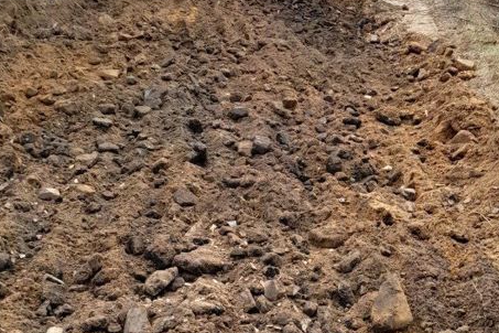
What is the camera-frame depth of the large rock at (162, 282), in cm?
388.3
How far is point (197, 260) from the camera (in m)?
4.10
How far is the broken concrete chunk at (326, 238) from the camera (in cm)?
475.6
